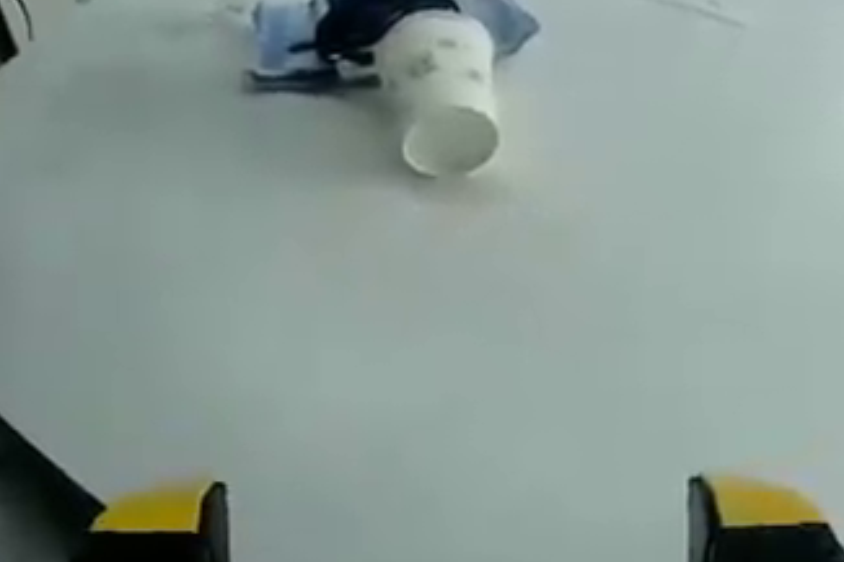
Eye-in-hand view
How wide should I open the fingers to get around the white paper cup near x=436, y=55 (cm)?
5.4 cm

